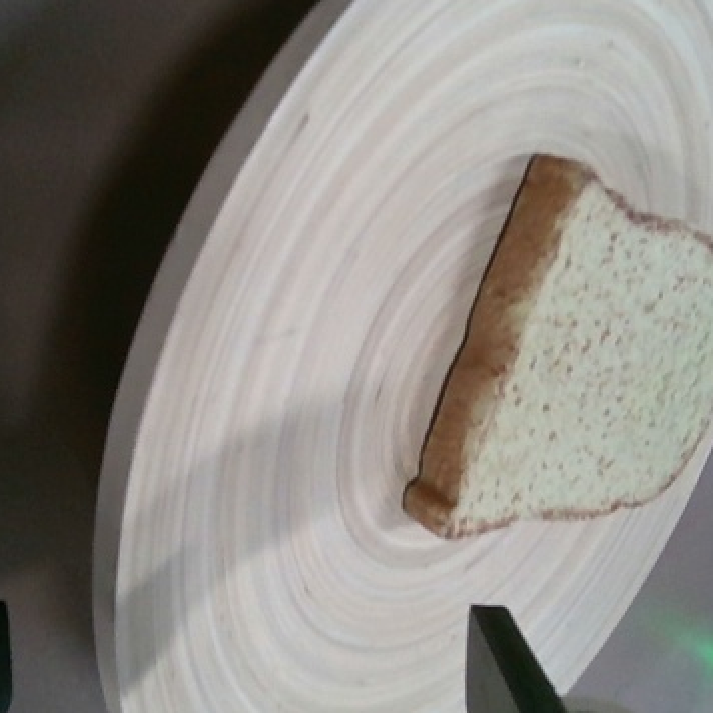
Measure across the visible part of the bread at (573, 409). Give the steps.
Physical span ≈ 10.5 cm
Endpoints: (530, 517), (651, 216)
Apparent span = √((651 - 530)² + (517 - 216)²) = 324 px
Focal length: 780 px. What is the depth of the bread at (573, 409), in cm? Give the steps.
Distance from the camera = focal length · physical span / apparent span = 780 · 10.5 / 324 = 25.3 cm
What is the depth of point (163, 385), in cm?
13.8
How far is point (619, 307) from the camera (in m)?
0.250
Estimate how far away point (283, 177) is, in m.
0.140
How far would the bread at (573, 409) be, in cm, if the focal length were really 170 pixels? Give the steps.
Distance from the camera = focal length · physical span / apparent span = 170 · 10.5 / 324 = 5.5 cm
